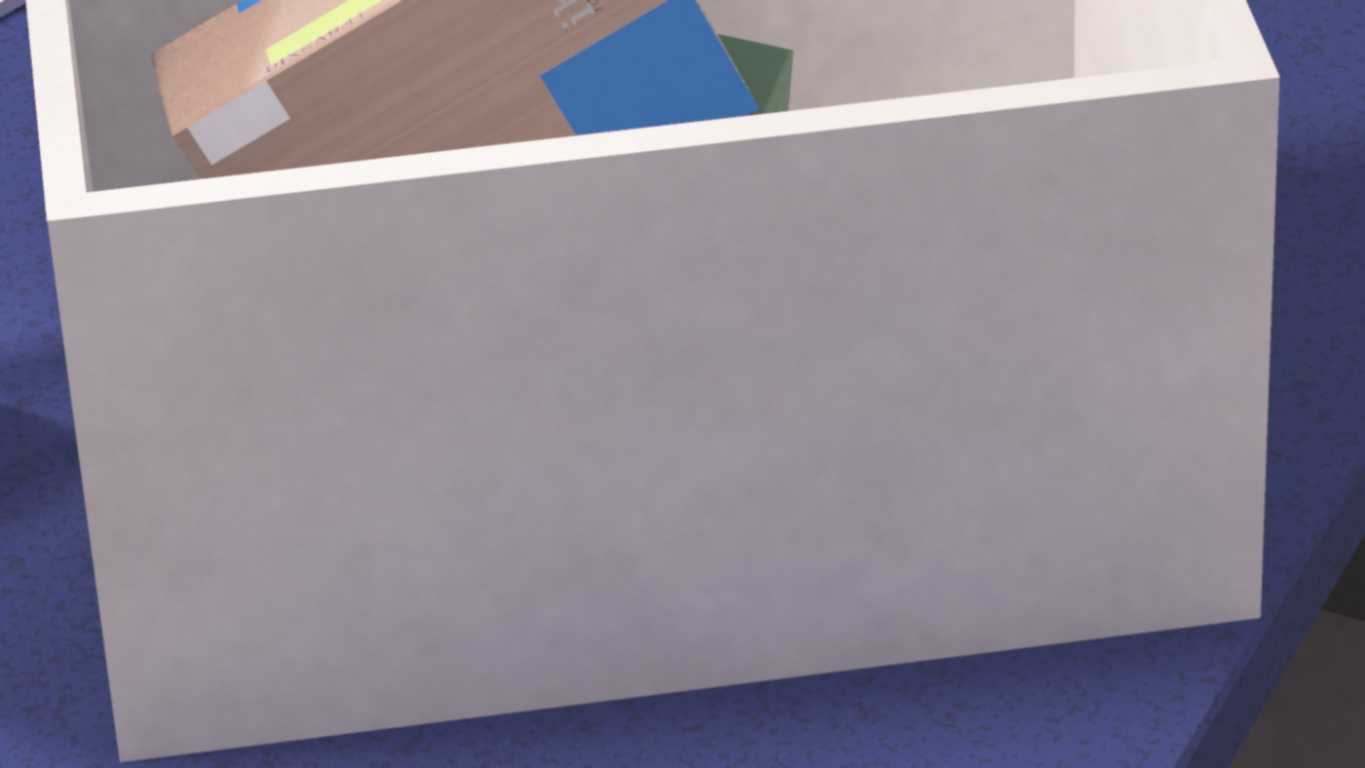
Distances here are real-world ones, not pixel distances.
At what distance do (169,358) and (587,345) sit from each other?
103 mm

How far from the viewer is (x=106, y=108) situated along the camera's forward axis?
1465 millimetres

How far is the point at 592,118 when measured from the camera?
1.35m

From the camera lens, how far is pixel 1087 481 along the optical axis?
1.35m

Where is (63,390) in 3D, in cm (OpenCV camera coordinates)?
(-17.4, 0.2, 148.7)

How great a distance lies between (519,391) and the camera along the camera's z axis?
51.43 inches

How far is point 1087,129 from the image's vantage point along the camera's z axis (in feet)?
4.22

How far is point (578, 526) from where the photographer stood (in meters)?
1.33

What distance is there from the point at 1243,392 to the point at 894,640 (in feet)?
0.37

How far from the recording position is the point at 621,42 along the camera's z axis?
1.35m

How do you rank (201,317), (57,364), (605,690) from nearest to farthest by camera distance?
(201,317) < (605,690) < (57,364)

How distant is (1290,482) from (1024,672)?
108mm

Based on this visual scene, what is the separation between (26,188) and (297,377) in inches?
11.74

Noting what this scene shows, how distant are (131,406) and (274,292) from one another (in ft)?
0.16

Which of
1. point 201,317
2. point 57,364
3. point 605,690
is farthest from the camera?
point 57,364

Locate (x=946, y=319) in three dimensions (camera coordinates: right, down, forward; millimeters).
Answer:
(66, -16, 1313)

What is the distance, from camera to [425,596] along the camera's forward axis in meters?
1.34

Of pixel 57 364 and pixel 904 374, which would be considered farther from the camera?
pixel 57 364

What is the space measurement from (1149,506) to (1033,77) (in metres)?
0.19

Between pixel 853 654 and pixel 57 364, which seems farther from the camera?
pixel 57 364

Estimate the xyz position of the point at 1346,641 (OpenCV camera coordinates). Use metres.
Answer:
(0.294, 0.114, 2.336)

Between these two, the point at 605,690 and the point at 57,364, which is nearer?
the point at 605,690

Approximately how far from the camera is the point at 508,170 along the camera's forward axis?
1267 mm
